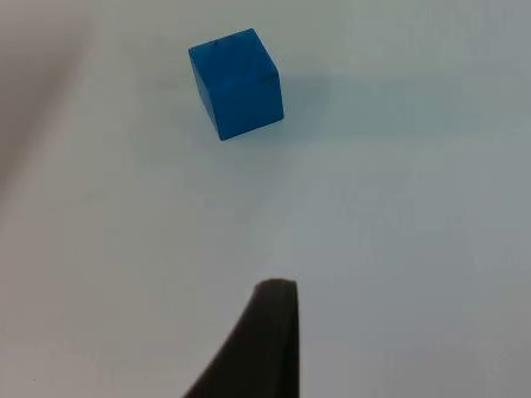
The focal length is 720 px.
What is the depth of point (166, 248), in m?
0.454
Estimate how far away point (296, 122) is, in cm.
51.6
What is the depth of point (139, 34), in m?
0.587
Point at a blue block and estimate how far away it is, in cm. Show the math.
Location: (236, 83)
Edges: (223, 37), (254, 129)
Size in pixels = √((254 - 223)² + (129 - 37)²) = 97 px
Real size ≈ 6.8 cm
Depth = focal length · real size / size in pixels = 720 · 6.8 / 97 = 50.5 cm
